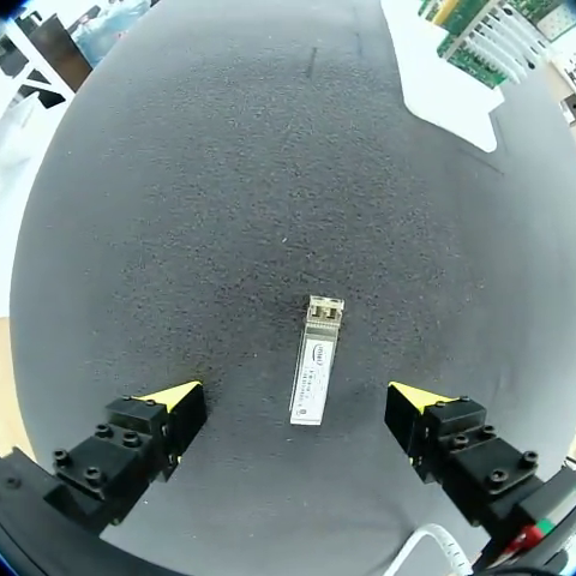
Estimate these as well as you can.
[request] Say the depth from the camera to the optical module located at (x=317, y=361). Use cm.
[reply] Somewhere near 10.0 cm.
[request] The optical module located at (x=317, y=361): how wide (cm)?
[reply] 1.5 cm or so.
